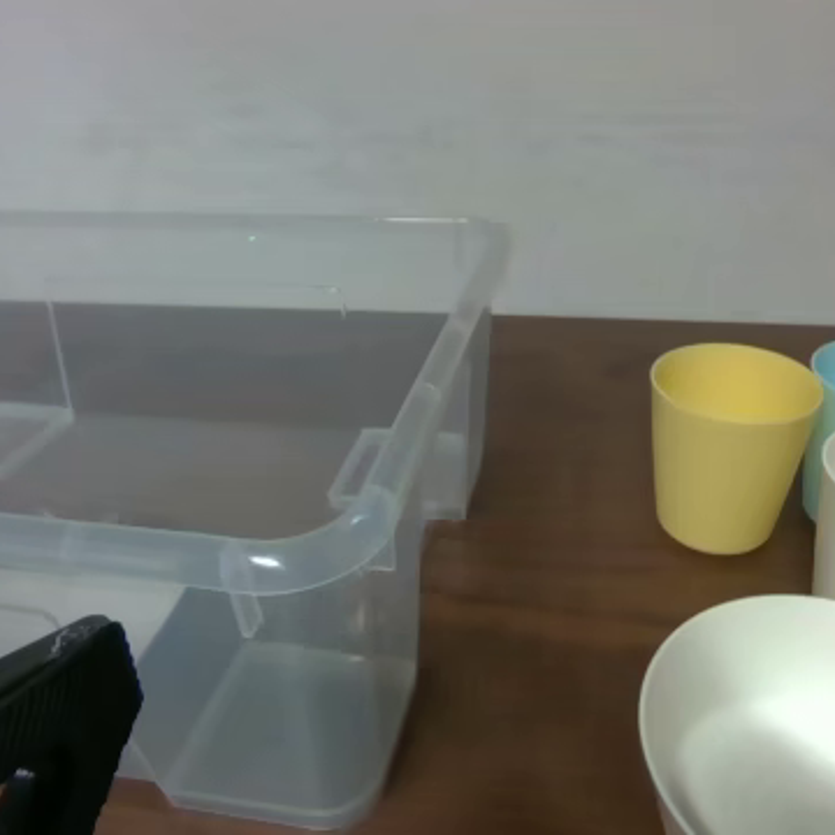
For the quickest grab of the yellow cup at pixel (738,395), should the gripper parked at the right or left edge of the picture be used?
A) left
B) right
B

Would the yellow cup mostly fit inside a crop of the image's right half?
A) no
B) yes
B

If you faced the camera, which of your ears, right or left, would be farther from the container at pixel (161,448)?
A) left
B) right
A

